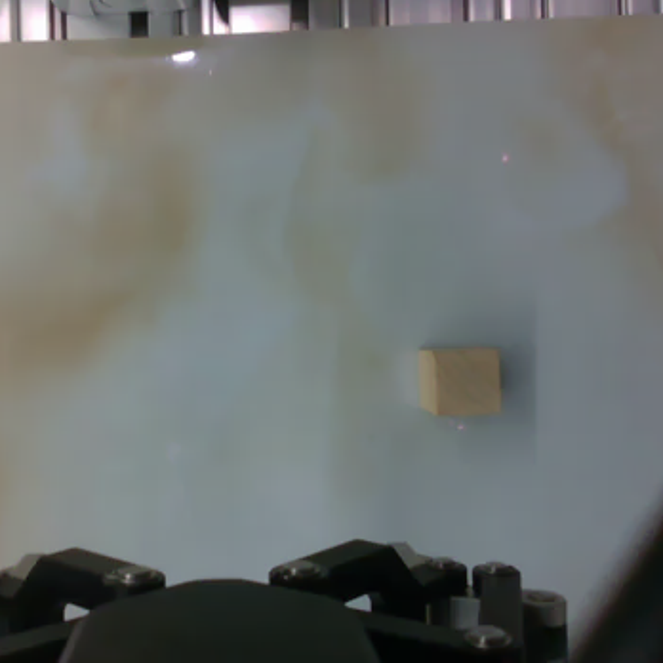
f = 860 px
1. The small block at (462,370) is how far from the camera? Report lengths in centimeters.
~39.8 cm
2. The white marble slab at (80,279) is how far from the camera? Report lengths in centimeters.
~42.3 cm
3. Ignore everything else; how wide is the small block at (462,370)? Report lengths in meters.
~0.036 m
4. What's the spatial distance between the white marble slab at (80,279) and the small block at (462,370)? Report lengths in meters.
~0.187 m
